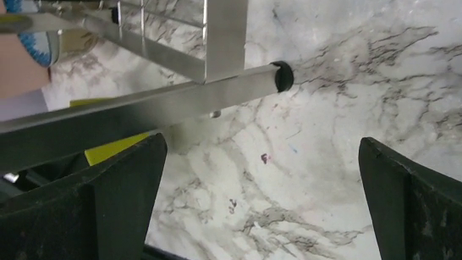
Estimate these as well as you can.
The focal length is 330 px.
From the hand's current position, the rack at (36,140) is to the left.
